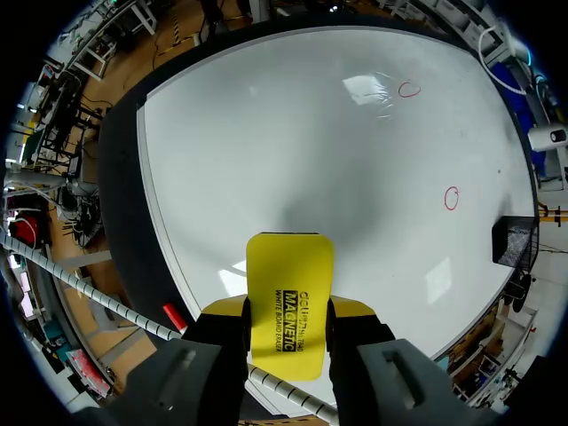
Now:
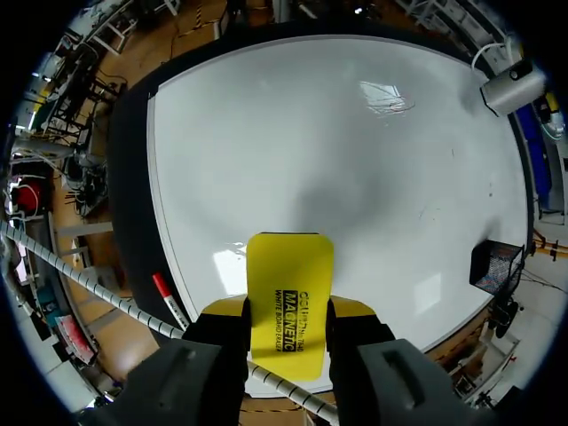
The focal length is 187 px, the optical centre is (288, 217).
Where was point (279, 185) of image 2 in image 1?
[286, 184]
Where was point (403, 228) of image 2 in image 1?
[412, 214]
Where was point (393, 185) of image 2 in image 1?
[398, 172]
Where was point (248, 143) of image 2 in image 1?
[249, 143]
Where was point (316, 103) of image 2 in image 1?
[313, 98]
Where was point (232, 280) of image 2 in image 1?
hidden
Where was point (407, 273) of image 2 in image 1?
[422, 258]
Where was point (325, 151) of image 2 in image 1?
[329, 145]
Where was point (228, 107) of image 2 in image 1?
[223, 109]
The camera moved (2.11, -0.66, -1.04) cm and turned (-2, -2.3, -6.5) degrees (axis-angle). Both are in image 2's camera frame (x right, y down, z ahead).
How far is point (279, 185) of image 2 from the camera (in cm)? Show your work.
Same point in image 1: (286, 184)
Lens distortion: small
With the camera's turn undone = (286, 184) rotated by (2, 2.3, 6.5) degrees = (298, 178)
Parallax in x = 298 - 279 = 19 px
Pixels from centre = 298 - 288 = 10 px
Depth = (focal length * move right - pixels from centre * move ahead) / parallax = (187 * 2.11 - 10 * (-1.04)) / 19 = (394.57 - (-10.4)) / 19 = 404.97 / 19 = 21.3 cm
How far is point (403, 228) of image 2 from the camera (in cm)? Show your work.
Same point in image 1: (412, 214)
Lens distortion: too large to triangulate
Depth ~ 20.4 cm
